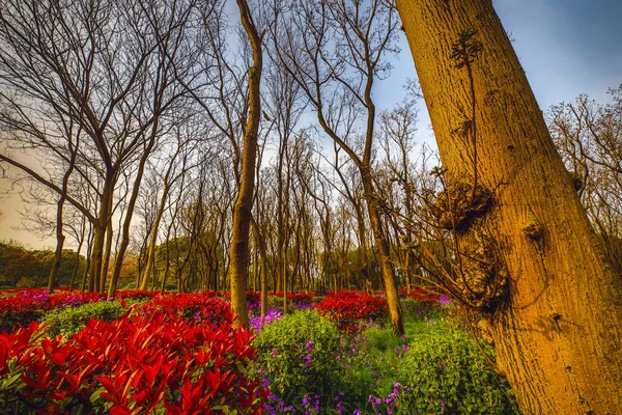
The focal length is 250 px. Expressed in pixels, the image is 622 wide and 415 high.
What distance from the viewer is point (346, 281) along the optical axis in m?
22.2

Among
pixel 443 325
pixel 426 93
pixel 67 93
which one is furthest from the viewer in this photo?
pixel 67 93

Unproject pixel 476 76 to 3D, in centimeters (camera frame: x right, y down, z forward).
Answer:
(77, -61, 117)

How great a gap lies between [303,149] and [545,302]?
41.0ft

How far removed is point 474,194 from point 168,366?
5.98 ft

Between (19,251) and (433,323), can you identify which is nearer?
(433,323)

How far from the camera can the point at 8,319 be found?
17.8ft

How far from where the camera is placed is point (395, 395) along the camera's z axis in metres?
2.94

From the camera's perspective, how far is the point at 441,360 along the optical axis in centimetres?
266

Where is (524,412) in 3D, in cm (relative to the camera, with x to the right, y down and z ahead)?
(83, 80, 98)

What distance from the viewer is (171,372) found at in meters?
1.45

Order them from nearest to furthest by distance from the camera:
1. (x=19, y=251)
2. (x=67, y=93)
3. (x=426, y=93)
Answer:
(x=426, y=93)
(x=67, y=93)
(x=19, y=251)

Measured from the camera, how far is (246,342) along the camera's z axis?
7.23 ft

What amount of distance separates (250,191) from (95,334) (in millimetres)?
2483

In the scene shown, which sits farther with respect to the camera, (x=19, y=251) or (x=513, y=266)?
(x=19, y=251)

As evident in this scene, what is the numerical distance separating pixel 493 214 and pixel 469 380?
7.65 feet

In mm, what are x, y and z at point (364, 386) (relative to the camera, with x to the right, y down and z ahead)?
(785, 2629, 3688)

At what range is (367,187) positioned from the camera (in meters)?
6.13

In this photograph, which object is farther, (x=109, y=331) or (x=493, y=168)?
(x=109, y=331)

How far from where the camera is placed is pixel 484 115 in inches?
43.9

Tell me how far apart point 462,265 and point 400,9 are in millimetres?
1484

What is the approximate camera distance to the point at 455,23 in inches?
48.6

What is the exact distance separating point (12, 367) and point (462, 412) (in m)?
3.30
